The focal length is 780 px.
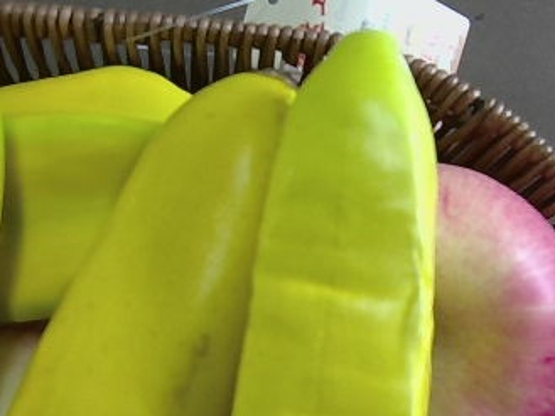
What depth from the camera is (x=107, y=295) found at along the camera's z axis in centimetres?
15.2

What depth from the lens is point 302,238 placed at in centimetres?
13.4

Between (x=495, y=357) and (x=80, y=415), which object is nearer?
(x=80, y=415)

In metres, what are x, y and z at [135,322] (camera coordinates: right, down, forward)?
(-0.027, 0.022, 0.149)

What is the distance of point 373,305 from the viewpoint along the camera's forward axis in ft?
0.419

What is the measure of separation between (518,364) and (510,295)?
15 millimetres

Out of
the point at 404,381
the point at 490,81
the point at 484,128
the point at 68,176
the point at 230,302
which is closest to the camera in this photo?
the point at 404,381

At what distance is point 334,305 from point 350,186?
0.069ft

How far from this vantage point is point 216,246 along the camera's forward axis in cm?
15.2

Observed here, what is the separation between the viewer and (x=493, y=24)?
256mm

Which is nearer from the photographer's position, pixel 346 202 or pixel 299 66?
pixel 346 202

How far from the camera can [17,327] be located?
0.618ft

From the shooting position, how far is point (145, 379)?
5.69 inches

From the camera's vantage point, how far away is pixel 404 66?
15.1cm

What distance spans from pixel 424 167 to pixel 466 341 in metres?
0.048

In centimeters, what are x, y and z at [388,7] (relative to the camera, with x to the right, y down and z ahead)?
(3.4, -6.1, 24.0)

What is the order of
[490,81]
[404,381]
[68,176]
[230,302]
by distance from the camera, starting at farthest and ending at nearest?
[490,81], [68,176], [230,302], [404,381]

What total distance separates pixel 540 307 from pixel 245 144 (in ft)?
0.240

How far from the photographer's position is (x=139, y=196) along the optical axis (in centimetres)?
16.1

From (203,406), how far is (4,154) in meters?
0.080

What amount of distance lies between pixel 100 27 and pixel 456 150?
0.340ft

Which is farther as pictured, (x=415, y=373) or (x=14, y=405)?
(x=14, y=405)

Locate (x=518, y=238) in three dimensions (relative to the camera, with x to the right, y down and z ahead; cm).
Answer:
(5.4, 0.7, 17.0)
